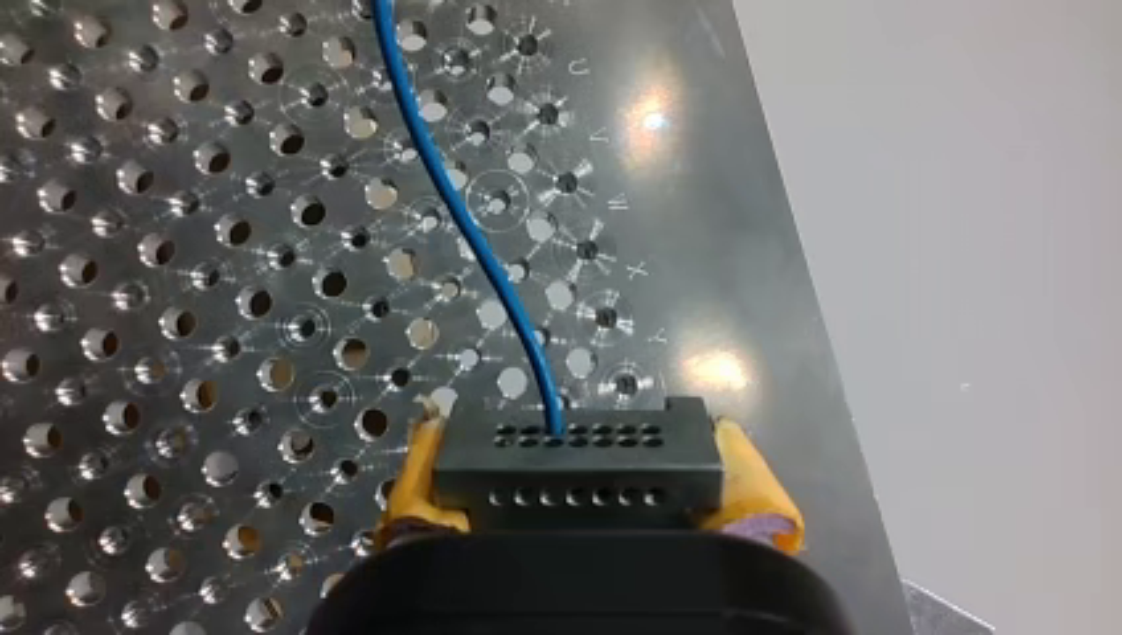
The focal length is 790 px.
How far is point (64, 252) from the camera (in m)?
0.21
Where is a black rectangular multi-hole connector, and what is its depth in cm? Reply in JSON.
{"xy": [625, 474], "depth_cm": 10.4}
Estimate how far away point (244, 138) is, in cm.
21.5
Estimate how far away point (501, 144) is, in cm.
22.3
